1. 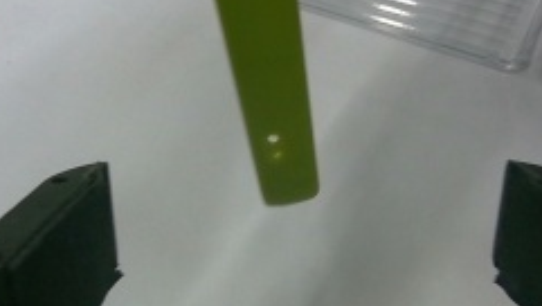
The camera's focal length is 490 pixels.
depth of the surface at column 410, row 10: 27.2 centimeters.
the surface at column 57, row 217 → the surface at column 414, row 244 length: 14.7 centimeters.
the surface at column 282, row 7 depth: 9.0 centimeters.
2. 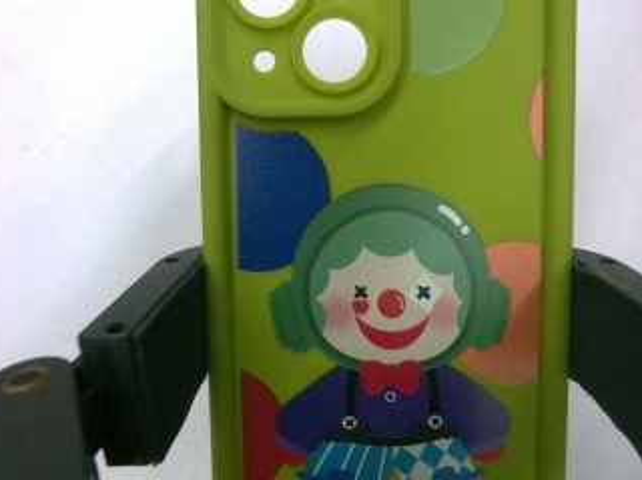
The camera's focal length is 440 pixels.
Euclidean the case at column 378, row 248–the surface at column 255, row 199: 2.4 centimeters.
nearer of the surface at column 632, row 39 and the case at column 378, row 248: The case at column 378, row 248.
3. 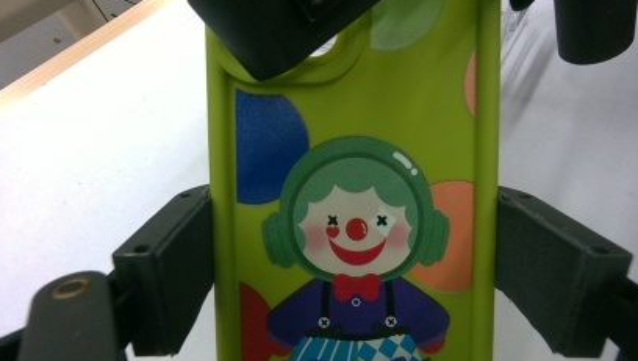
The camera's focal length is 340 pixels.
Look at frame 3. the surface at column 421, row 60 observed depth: 7.9 centimeters.
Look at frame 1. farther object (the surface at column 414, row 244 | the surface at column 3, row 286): The surface at column 414, row 244.
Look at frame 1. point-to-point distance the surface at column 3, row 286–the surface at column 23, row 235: 0.9 centimeters.
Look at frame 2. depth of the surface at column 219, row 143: 8.1 centimeters.
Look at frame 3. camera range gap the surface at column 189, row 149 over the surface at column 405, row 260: 16.5 centimeters.
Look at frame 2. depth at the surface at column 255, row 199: 8.2 centimeters.
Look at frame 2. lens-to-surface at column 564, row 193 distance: 7.7 centimeters.
